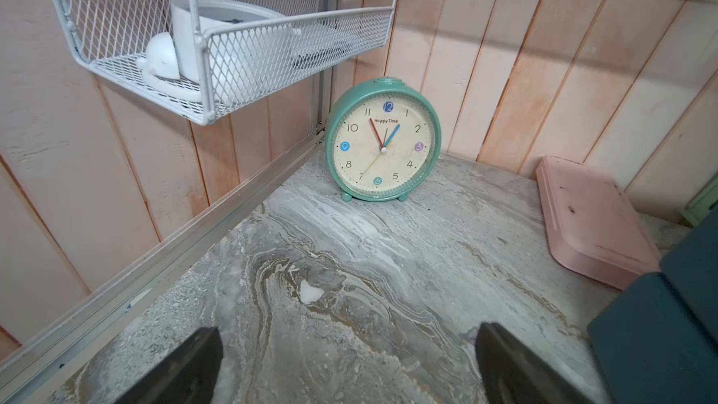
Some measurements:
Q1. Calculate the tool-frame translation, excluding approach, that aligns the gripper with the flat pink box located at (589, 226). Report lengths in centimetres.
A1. right by 24.4 centimetres, then down by 7.5 centimetres

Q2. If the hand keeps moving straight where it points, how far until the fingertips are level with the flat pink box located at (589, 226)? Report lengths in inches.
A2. 6.4 inches

